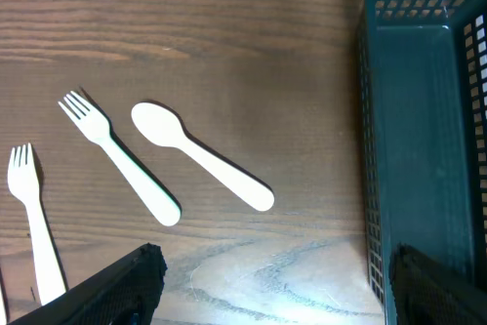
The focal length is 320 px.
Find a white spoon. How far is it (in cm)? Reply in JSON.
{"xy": [157, 121], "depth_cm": 30.9}
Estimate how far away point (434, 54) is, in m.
0.32
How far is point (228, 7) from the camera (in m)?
0.33
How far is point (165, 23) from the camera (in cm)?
32.3
